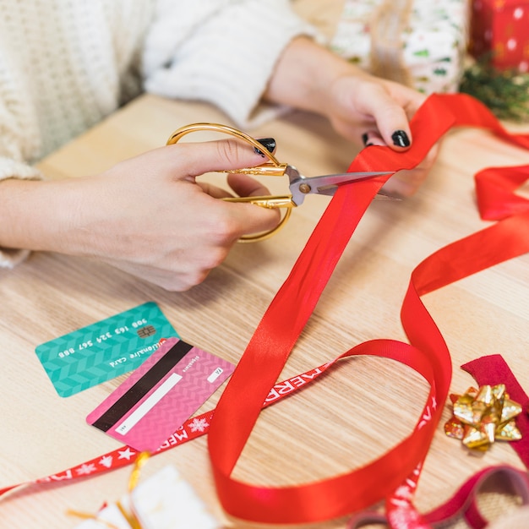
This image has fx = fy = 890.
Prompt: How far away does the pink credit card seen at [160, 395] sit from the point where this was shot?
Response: 21.2 inches.

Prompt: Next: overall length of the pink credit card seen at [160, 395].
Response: 3.2 inches.

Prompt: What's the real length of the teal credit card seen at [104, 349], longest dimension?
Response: 3.3 inches.

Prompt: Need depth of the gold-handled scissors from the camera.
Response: 22.4 inches.

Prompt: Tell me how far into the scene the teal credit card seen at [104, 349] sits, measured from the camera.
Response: 22.4 inches.

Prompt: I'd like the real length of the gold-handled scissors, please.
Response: 5.7 inches.

